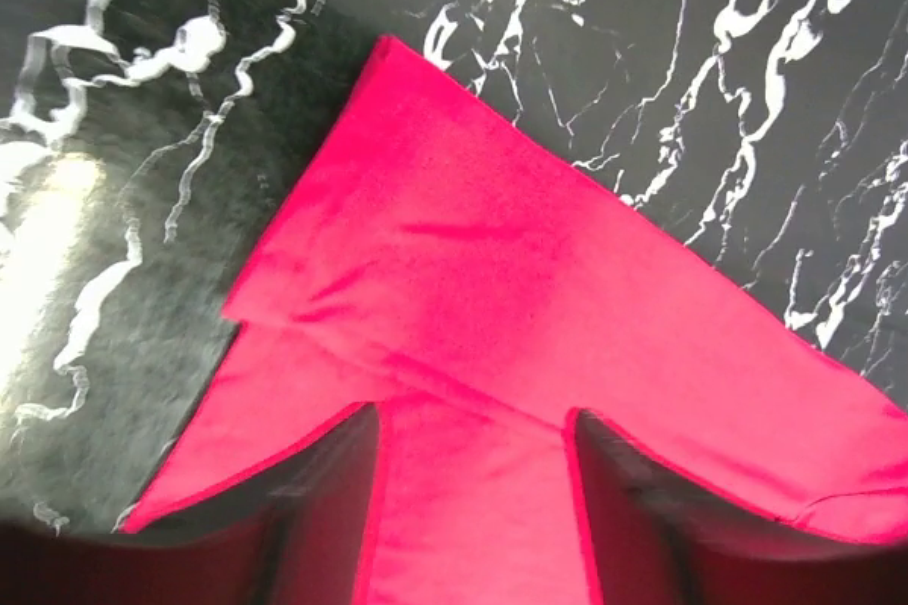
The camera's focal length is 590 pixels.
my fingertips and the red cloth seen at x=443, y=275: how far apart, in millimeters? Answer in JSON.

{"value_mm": 128}

